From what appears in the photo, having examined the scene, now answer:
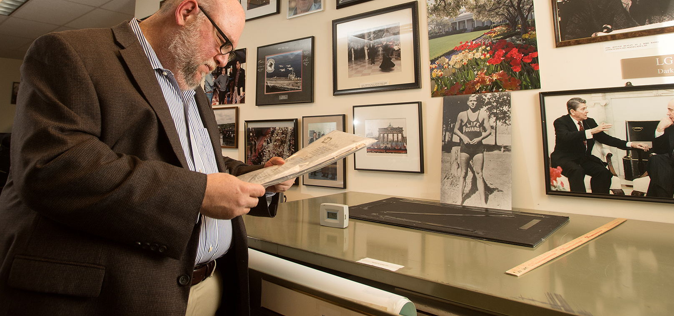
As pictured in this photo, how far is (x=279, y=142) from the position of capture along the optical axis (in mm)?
2519

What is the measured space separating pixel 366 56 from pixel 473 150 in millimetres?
856

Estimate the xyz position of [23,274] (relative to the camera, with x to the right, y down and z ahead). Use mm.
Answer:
(-632, 236, 701)

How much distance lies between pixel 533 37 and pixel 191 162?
1.56m

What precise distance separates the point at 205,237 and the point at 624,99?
1642mm

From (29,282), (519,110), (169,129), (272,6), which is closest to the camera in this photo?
(29,282)

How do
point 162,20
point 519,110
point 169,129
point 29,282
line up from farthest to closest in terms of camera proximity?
point 519,110 → point 162,20 → point 169,129 → point 29,282

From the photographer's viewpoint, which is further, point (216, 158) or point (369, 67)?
point (369, 67)

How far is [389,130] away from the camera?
202 cm

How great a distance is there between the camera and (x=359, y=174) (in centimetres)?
219

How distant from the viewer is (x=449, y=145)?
1767 mm

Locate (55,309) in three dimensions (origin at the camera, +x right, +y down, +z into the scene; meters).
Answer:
(-0.58, 0.31, 0.72)

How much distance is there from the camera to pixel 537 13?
1.61 metres

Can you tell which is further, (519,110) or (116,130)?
(519,110)

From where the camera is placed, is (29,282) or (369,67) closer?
(29,282)

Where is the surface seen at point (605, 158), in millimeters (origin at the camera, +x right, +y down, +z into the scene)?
(1104, 4, 1450)

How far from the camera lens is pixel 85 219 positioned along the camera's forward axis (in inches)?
27.5

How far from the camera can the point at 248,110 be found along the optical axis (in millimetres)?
2733

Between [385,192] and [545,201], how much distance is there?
0.82 metres

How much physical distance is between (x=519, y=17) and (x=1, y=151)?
7.96 metres

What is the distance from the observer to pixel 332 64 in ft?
7.37

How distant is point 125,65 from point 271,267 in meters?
0.70

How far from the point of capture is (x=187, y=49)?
1.04 m
